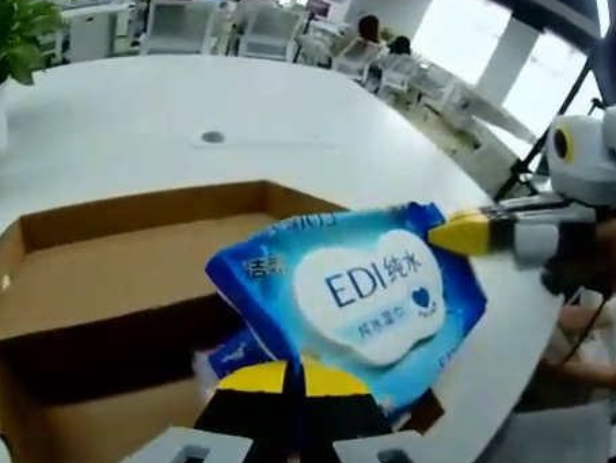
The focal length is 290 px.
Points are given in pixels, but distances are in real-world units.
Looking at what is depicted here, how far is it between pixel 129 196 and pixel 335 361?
258mm

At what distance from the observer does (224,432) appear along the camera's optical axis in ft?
0.20

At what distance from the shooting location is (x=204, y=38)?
152.2cm

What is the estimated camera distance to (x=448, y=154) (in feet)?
9.72

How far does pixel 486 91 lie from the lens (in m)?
3.50

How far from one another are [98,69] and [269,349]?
2.917 ft

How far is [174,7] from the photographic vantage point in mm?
1244

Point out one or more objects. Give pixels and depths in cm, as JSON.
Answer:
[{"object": "large white round table", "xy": [254, 103], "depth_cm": 60.6}, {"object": "open cardboard shoe box", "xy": [145, 216], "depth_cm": 27.1}]

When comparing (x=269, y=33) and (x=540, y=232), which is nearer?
(x=540, y=232)

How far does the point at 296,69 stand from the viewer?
93.1cm

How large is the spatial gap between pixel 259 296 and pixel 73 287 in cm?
17.0

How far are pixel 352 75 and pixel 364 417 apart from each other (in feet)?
9.91

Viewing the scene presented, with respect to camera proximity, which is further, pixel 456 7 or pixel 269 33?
pixel 456 7

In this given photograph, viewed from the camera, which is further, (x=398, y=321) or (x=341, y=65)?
(x=341, y=65)

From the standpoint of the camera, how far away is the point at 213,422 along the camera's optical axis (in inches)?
2.53

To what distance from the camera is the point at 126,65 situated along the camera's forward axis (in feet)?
1.99

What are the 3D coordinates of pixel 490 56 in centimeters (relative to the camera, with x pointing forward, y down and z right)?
(321.3, -273.2, 291.2)

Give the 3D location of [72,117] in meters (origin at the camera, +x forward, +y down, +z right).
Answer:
(0.387, -0.224, -0.459)
